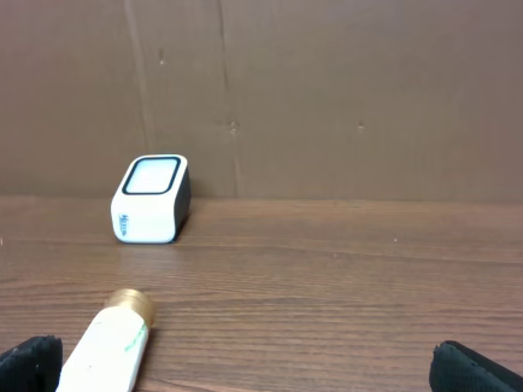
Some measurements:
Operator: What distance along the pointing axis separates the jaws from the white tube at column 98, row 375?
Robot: 14.1cm.
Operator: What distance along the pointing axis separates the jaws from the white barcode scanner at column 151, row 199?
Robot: 41.2cm.
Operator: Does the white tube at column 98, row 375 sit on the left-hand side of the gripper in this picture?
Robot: Yes.
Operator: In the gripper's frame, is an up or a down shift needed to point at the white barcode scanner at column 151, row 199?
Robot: Down.
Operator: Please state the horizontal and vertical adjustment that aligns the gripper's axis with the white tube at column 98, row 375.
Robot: 11.1cm to the left / 15.8cm down.
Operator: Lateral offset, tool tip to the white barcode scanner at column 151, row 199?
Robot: 13.0cm to the left.
